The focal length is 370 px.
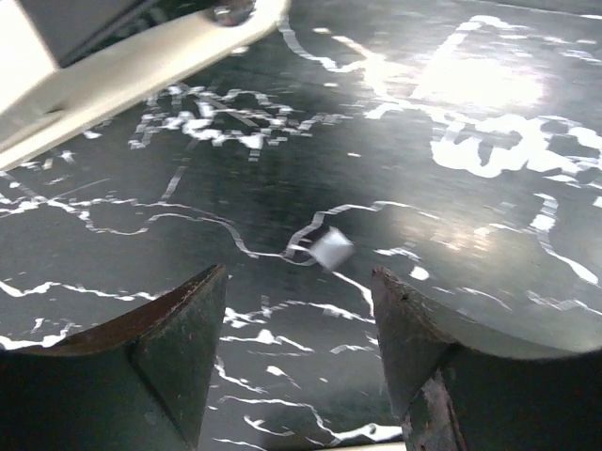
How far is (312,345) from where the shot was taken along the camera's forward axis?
0.188 metres

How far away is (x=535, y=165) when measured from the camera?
15.4 cm

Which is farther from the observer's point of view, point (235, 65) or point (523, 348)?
point (235, 65)

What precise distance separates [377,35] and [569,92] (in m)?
0.080

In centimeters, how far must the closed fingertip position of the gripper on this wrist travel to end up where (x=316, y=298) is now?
3.5

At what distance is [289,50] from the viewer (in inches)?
5.76

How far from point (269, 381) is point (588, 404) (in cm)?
17.4

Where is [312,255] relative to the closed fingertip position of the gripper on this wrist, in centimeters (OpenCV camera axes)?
(0.7, -0.7, 2.3)

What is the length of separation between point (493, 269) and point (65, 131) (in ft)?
0.656

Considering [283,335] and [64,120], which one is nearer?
[64,120]

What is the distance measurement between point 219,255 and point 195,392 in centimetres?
7.6

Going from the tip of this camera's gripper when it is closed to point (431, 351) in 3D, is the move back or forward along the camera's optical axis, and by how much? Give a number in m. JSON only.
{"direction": "back", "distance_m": 0.067}

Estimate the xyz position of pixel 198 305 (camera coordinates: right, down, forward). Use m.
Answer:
(-0.032, 0.023, 0.111)

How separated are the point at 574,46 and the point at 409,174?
0.253 ft

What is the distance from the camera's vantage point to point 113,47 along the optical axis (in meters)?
0.106

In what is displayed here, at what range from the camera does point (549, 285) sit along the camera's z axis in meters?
0.171

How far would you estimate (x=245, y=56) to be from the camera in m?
0.148

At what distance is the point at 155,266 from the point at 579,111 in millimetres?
198

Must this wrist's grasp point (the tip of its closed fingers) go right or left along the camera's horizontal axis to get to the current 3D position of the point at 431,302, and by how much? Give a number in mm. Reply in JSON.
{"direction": "right", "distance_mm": 39}

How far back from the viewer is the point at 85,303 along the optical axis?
7.40 inches

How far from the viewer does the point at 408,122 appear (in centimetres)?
15.2

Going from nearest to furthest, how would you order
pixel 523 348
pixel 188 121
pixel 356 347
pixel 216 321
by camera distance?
pixel 523 348 < pixel 216 321 < pixel 188 121 < pixel 356 347

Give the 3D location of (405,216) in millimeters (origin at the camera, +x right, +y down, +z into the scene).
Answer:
(46, -6, 164)

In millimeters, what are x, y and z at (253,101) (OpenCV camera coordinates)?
(-20, -54, 153)

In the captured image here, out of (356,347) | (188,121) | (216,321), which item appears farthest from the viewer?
(356,347)

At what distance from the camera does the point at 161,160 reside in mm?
163

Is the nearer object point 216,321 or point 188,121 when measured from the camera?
point 216,321
